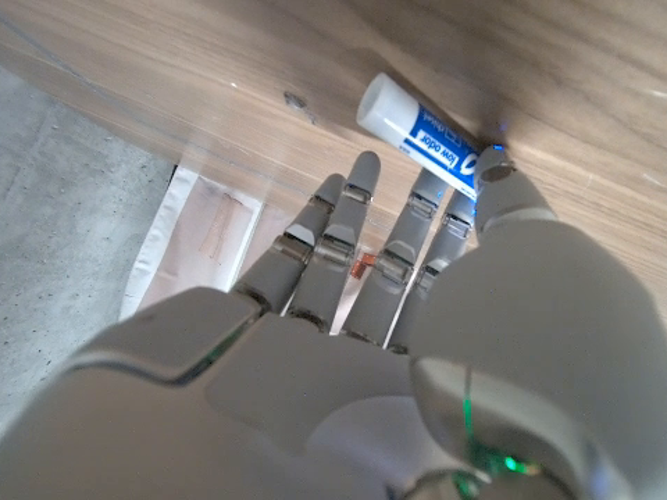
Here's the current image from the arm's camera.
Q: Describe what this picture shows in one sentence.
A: A grey robot hand holds a blue and white marker labelled "low odor" near a wooden surface, with a grey floor off to the left.
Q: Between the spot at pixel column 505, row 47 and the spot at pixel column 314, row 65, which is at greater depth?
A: The spot at pixel column 314, row 65
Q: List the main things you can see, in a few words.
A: robot hand, blue and white marker, wooden surface, grey floor
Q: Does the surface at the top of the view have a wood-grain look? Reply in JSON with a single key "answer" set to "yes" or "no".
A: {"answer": "yes"}
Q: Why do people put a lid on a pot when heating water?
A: A lid keeps the heat in, so the water boils faster.
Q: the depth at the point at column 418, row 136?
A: Approximately 11.3 cm
